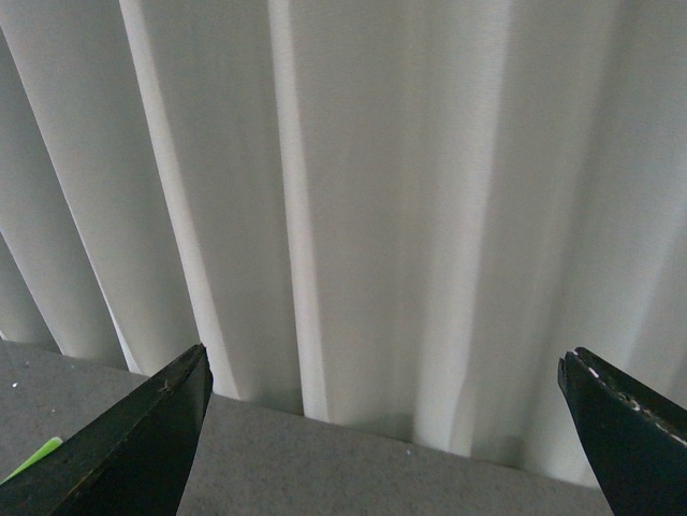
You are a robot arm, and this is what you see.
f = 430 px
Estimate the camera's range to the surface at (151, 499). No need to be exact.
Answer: 8 centimetres
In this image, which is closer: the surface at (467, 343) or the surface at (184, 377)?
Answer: The surface at (184, 377)
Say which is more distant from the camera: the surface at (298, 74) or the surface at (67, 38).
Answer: The surface at (67, 38)
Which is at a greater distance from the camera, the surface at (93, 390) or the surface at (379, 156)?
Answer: The surface at (93, 390)
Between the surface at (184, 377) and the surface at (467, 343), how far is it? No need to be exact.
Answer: 37 centimetres
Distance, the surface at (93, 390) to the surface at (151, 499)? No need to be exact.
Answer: 67 centimetres
